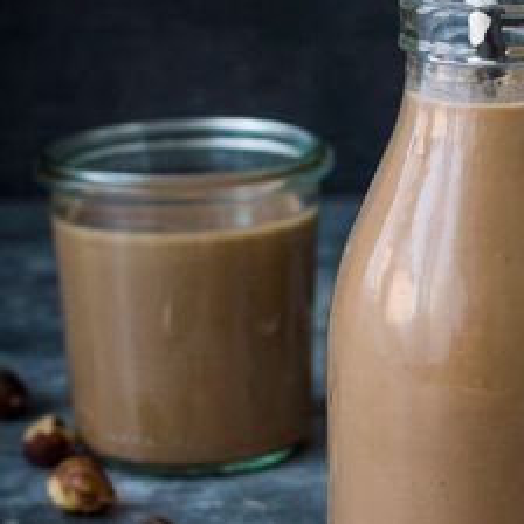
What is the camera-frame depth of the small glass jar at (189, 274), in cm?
70.5
